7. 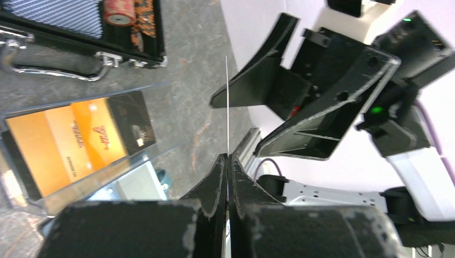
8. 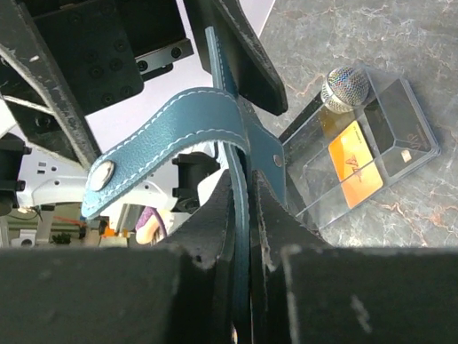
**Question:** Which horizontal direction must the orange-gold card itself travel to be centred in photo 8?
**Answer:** left

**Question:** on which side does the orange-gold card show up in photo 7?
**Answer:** left

